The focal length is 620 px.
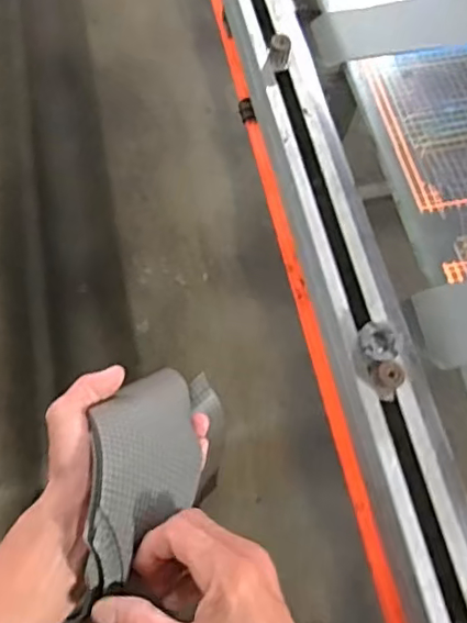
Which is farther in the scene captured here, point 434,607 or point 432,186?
point 432,186

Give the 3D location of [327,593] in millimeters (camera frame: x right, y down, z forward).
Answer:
(161, 488, 1190)

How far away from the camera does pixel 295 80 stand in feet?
2.262

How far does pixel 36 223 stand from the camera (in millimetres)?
1355

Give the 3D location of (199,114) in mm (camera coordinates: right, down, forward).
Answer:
(-86, -495, 1497)

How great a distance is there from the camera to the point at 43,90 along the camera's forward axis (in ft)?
4.764

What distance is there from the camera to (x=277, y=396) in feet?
4.208

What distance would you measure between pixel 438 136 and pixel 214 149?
2.793 feet

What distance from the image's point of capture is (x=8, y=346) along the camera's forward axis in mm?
1286

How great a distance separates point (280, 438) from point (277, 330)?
21.7cm

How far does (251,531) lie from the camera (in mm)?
1222

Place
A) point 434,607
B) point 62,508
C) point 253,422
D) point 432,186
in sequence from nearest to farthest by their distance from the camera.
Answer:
1. point 62,508
2. point 434,607
3. point 432,186
4. point 253,422

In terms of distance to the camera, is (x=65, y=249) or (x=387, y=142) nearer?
(x=387, y=142)

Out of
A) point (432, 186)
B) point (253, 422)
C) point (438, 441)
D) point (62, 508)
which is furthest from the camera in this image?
point (253, 422)

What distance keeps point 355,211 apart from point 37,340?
870 mm

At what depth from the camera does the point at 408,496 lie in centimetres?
55.2

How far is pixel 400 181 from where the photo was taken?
689 millimetres

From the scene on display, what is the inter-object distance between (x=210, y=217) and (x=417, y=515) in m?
0.990

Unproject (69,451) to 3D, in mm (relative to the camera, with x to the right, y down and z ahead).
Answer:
(-104, 86, 396)

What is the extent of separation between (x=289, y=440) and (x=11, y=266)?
0.688 meters

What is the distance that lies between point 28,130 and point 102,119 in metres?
0.184

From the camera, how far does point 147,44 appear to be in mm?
1521

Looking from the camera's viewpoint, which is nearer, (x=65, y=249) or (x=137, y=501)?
(x=137, y=501)
